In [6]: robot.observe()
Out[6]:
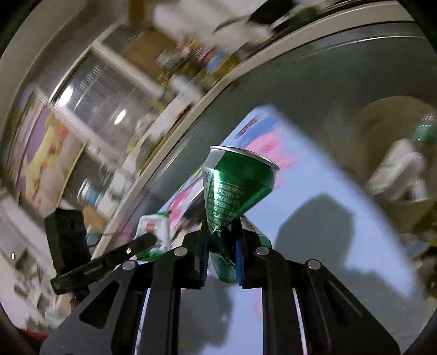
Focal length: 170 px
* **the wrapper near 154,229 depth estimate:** 0.198 m.
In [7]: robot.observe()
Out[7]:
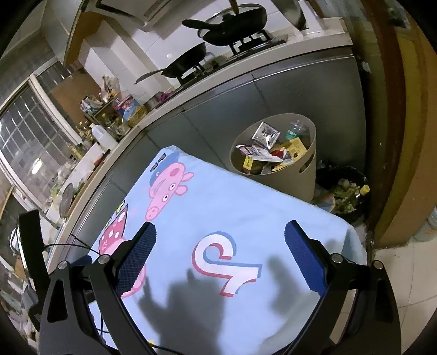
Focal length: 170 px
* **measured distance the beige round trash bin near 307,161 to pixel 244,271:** 0.236 m.
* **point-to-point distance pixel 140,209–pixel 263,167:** 0.340 m.
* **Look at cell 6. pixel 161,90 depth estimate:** 1.250 m.
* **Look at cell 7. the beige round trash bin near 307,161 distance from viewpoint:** 0.301 m.
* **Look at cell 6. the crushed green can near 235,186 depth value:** 0.093 m.
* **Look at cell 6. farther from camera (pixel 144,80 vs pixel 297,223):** Pixel 144,80.
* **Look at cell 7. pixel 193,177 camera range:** 0.375 m.
